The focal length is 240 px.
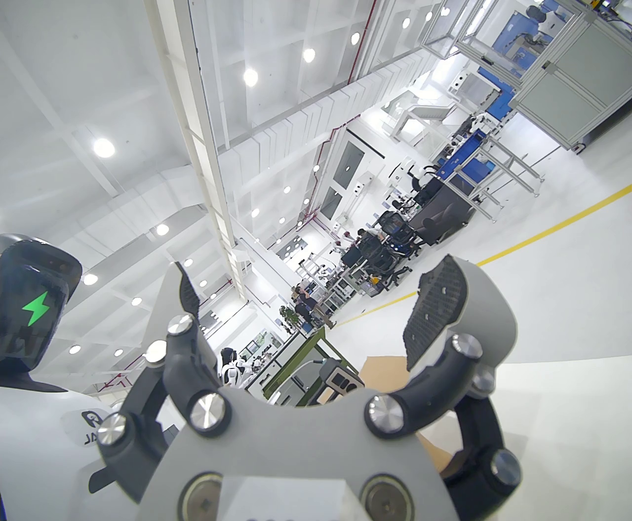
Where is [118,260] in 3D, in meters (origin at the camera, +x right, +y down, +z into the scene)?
(-3.280, 0.142, 4.151)

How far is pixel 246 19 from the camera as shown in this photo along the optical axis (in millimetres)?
3127

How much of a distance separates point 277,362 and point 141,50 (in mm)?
3921

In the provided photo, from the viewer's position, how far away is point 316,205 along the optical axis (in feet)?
21.96

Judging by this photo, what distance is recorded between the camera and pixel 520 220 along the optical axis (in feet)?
6.97

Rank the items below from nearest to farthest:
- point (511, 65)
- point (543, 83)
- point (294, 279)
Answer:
point (543, 83) < point (511, 65) < point (294, 279)

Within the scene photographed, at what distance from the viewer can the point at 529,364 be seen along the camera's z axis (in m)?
0.41

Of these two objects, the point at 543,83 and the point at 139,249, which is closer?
the point at 543,83

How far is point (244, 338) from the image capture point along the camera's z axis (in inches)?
254.39

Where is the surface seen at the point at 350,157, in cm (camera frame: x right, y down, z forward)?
(134.1, -272.1, 664.2)

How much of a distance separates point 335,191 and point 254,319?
425.5cm

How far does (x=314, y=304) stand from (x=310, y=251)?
1387mm

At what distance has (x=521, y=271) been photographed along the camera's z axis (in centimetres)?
158.3

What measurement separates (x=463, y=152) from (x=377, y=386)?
10.077 ft

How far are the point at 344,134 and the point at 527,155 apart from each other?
453.4 centimetres

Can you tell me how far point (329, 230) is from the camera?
6461 millimetres

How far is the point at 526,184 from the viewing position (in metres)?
2.48

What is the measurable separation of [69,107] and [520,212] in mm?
5124

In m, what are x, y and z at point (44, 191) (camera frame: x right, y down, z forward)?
(-3.377, -0.805, 2.898)

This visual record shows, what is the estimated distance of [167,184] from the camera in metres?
3.65

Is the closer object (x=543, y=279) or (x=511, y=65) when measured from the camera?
(x=543, y=279)

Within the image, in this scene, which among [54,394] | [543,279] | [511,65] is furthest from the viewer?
[511,65]
